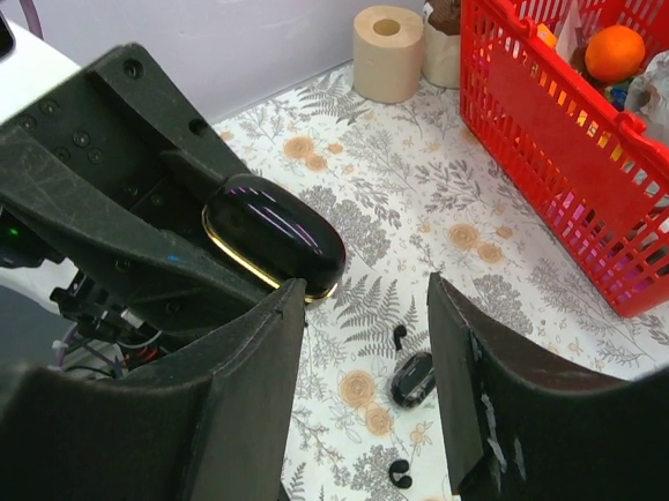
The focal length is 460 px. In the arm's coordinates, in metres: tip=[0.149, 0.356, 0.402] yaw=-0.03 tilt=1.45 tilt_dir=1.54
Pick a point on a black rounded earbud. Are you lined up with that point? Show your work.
Black rounded earbud: at (399, 466)
Where the gripper would land, going straight down: (381, 447)
Gap right in the picture ≈ 0.018 m
Gap up in the picture ≈ -0.019 m
Picture right, in the arm's axes = (cos(yaw), sin(yaw)) = (cos(-0.03), sin(-0.03)) = (1.000, -0.030)
Picture up, in the arm's axes = (-sin(yaw), cos(yaw)) = (0.030, 1.000)
Move = gap right · picture right + gap up · picture up = 0.018 · (1.000, -0.030) + (-0.019) · (0.030, 1.000) = (0.017, -0.020) m
Goal = tip + move = (0.149, 0.356) + (0.017, -0.020) = (0.166, 0.336) m
Length of the move = √(0.017² + (-0.020)²) = 0.026 m
Lined up (within 0.02 m)? 0.026 ≥ 0.02, so no
